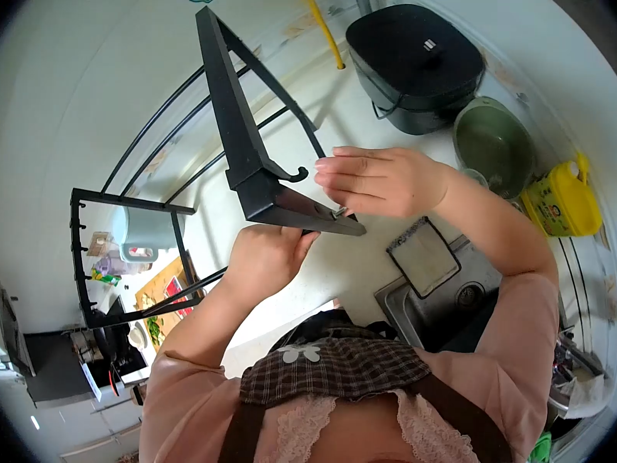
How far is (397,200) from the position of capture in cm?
21.5

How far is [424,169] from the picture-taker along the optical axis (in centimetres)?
21.1

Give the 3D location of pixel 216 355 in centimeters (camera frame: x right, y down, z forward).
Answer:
(-13.4, 18.2, 29.5)

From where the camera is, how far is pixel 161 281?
78.5 cm

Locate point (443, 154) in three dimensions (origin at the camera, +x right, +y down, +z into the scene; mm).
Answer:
(317, -178, 469)

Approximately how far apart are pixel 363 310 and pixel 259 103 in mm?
641

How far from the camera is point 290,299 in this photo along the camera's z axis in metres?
0.601

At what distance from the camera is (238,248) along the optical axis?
0.906 feet

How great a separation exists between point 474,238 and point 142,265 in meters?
1.034

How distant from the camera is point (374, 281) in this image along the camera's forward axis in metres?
0.535

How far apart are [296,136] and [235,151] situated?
588 millimetres

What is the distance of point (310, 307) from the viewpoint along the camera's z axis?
0.587 metres

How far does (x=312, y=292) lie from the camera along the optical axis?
1.915 ft

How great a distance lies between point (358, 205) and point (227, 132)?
14.2cm

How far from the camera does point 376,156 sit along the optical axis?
215 mm

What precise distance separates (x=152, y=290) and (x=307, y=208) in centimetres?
92.8

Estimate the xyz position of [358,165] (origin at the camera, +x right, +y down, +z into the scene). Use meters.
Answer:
(0.047, -0.063, 0.215)
